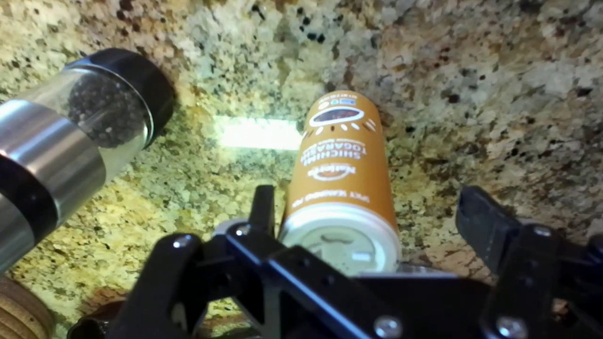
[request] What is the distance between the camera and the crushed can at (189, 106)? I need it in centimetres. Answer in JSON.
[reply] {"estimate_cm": null}
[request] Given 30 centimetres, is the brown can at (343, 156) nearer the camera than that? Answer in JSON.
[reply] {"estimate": true}
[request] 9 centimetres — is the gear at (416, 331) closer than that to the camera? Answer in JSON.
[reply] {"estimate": null}
